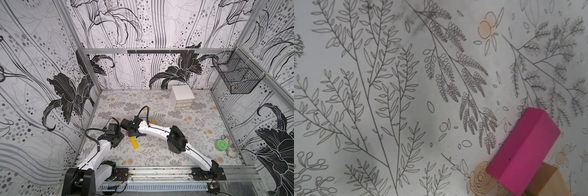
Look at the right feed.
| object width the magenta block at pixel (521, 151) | 3 centimetres |
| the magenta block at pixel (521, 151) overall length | 6 centimetres |
